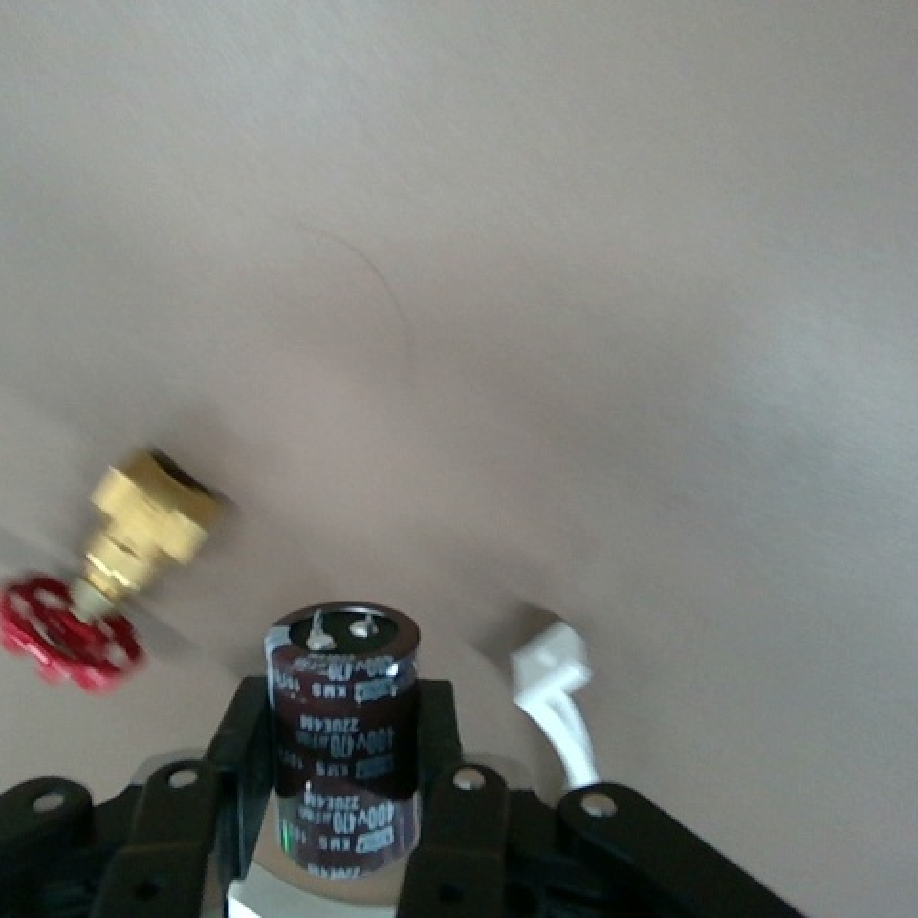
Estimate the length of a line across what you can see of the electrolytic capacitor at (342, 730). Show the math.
True size ≈ 5.2 cm
Edge pixels: (342, 603), (342, 878)
Size in the image = 878 - 603 = 275 px
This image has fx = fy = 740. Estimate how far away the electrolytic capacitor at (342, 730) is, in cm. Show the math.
Depth = focal length * true size / size in the image = 740 * 5.2 / 275 = 14.0 cm
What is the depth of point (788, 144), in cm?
21.0
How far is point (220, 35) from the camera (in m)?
0.21
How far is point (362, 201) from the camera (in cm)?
22.2
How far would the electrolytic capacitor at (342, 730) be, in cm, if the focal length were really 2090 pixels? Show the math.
Depth = focal length * true size / size in the image = 2090 * 5.2 / 275 = 39.5 cm
